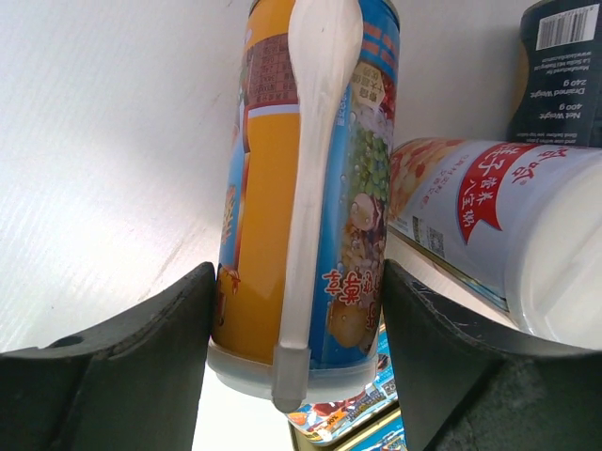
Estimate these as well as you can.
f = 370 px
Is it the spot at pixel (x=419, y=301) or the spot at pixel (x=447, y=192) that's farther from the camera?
the spot at pixel (x=447, y=192)

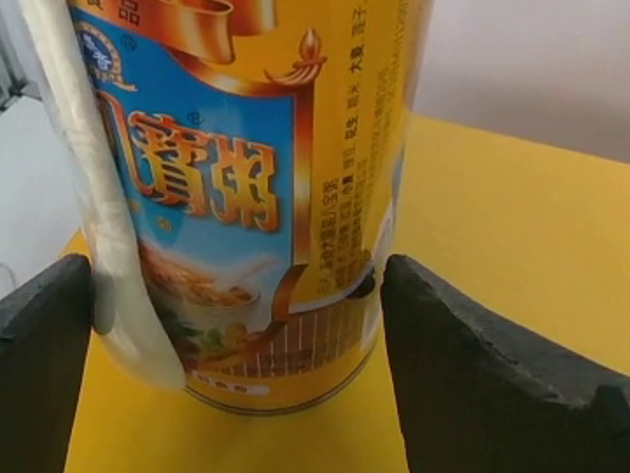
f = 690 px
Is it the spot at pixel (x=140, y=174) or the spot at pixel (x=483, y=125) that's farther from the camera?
the spot at pixel (x=483, y=125)

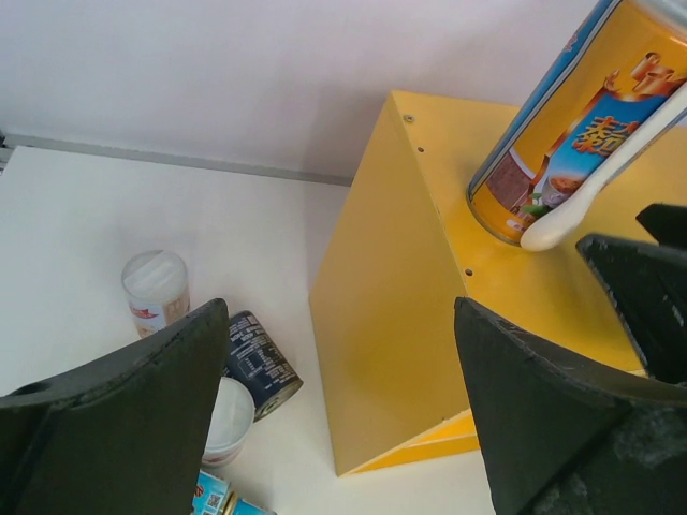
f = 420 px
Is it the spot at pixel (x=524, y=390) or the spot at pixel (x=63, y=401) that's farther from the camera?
the spot at pixel (x=524, y=390)

